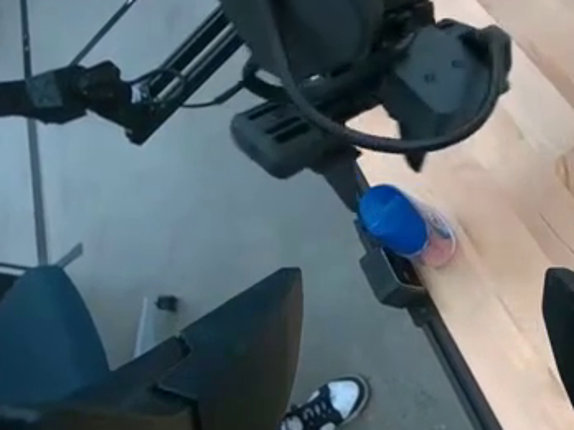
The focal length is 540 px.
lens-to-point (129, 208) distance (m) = 2.30
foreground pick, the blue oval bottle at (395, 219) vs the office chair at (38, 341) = blue oval bottle
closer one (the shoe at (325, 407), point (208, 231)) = shoe at (325, 407)
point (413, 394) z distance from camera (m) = 1.30
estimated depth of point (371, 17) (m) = 0.21
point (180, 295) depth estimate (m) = 1.95
